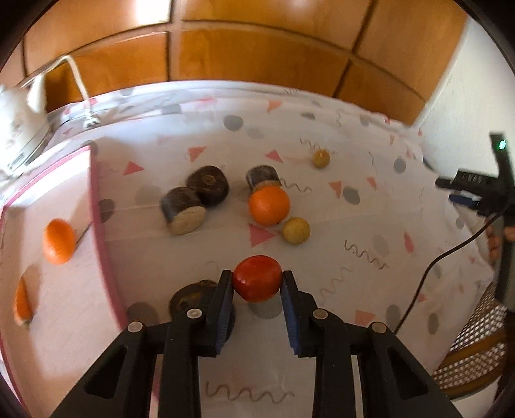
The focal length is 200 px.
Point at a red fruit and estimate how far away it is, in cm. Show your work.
Position in the image: (258, 276)
Opposite edges: (240, 295), (275, 260)
Apparent size = √((275 - 240)² + (295 - 260)²) = 49 px
True size ≈ 2.9 cm
Distance from the camera = focal length · true size / apparent size = 200 · 2.9 / 49 = 11.8 cm
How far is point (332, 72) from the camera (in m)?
0.329
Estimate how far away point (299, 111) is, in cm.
29.4
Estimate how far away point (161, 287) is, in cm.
13.9
